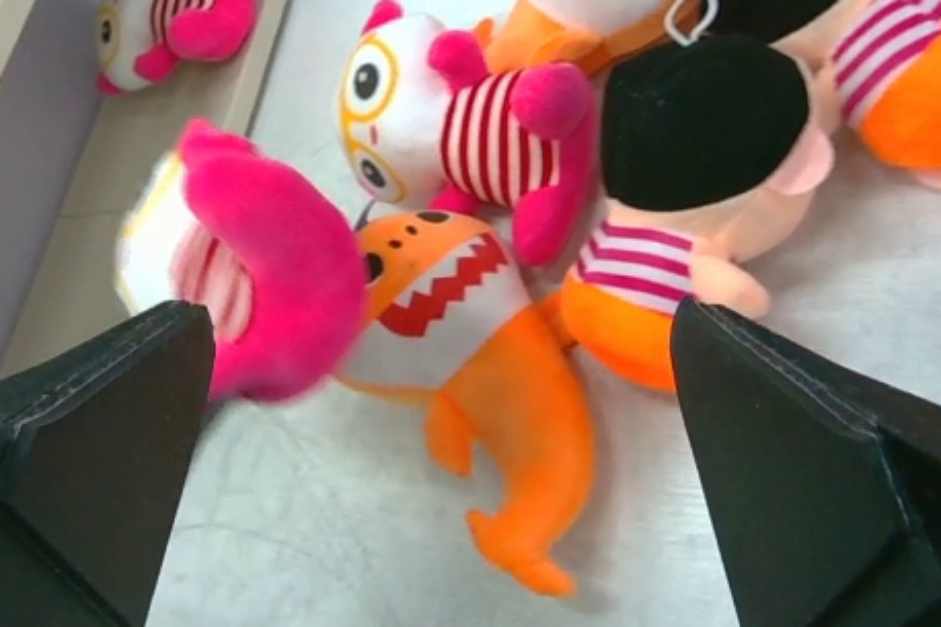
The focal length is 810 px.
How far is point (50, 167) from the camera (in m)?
0.829
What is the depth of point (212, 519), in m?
0.564
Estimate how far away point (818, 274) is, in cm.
39.6
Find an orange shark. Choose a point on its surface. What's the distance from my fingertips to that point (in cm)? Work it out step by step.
Where the fingertips would meet: at (425, 309), depth ≈ 14.9 cm
Orange shark: at (457, 344), depth ≈ 41.9 cm
Forward = object depth - fingertip depth = 41.9 - 14.9 = 27.0 cm
Right of the fingertips ≈ 1.1 cm
Down from the fingertips ≈ 5.2 cm
Straight-line distance = sqrt(forward^2 + right^2 + down^2) = sqrt(27.0^2 + 1.1^2 + 5.2^2) = 27.5 cm
